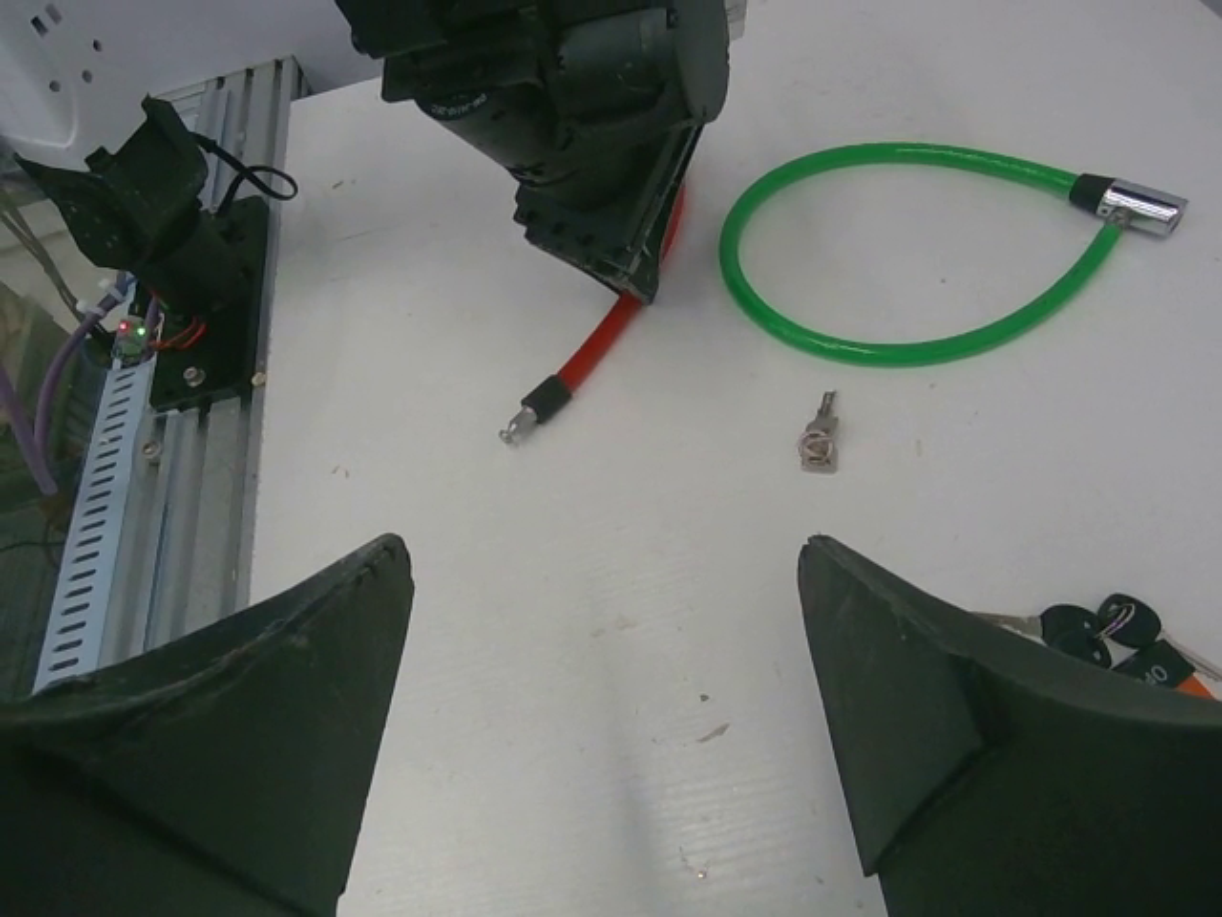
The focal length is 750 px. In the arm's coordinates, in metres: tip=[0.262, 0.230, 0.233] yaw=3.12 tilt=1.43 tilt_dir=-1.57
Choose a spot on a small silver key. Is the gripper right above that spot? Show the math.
Small silver key: pixel (816, 447)
Going straight down, the gripper lands at: (690, 754)
Error right in the image ≈ 0.077 m
Error up in the image ≈ 0.151 m
Image right, in the arm's axes = (cos(yaw), sin(yaw)) = (cos(3.12), sin(3.12)) = (-1.000, 0.022)
Image up, in the arm's axes = (-sin(yaw), cos(yaw)) = (-0.022, -1.000)
Move = error right × image right + error up × image up = 0.077 × (-1.000, 0.022) + 0.151 × (-0.022, -1.000) = (-0.080, -0.149) m
Goal = tip + move = (0.262, 0.230) + (-0.080, -0.149) = (0.182, 0.081) m
Length of the move = √((-0.080)² + (-0.149)²) = 0.169 m
Lined up (within 0.02 m)? 0.169 ≥ 0.02, so no
